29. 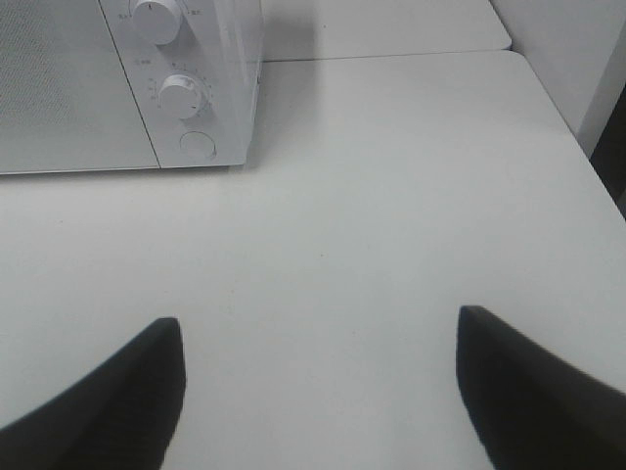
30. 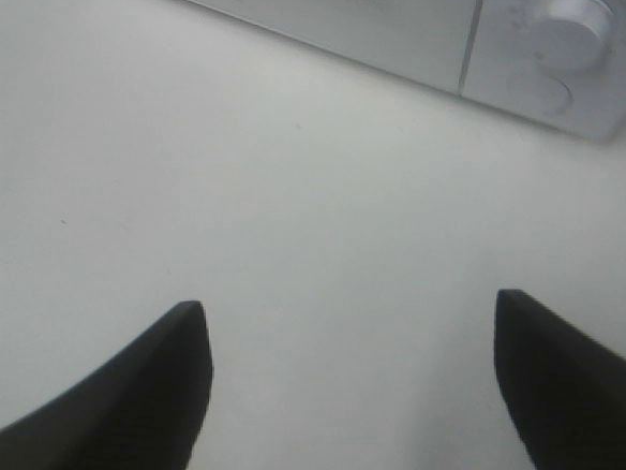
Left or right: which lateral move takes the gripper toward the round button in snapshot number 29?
left
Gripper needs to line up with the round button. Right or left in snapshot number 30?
right
